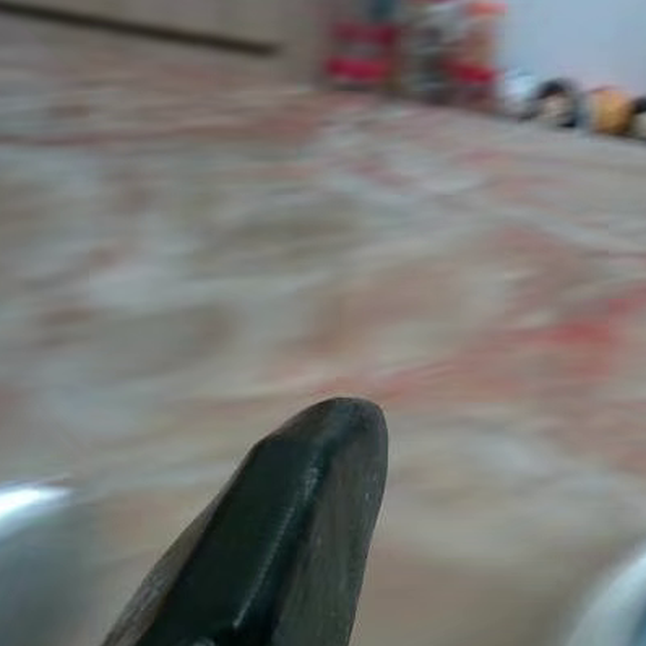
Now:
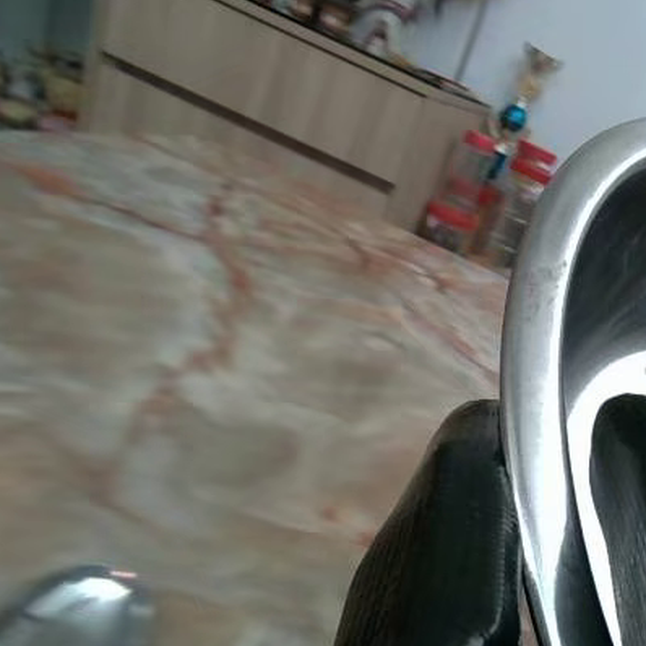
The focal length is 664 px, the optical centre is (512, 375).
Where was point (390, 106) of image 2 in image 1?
out of view
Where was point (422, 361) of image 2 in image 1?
[354, 204]
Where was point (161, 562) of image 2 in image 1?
[101, 466]
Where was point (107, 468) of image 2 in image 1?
[11, 390]
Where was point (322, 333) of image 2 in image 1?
[232, 203]
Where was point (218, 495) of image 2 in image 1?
[152, 386]
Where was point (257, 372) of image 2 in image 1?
[166, 257]
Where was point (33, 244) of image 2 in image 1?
out of view
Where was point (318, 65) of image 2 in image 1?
out of view
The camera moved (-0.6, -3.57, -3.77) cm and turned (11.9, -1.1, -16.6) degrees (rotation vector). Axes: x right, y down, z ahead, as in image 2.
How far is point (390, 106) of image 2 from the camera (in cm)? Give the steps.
Match in image 1: out of view, so can't triangulate
Depth ≈ 108.4 cm
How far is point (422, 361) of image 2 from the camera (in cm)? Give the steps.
Match in image 1: (354, 204)
Lens distortion: small
Corrected for the turn = (354, 204) rotated by (-11.9, 1.1, 16.6) degrees = (407, 310)
Disparity in y = 310 − 361 = -51 px
Pixels from centre = 310 − 375 = -65 px
Depth = (focal length × move down − pixels from centre × move ahead) ÷ disparity = (664 × (-3.57) − (-65) × (-3.77)) ÷ (-51) = (-2370.48 − 245.05) ÷ (-51) = -2615.53 ÷ (-51) = 51.3 cm
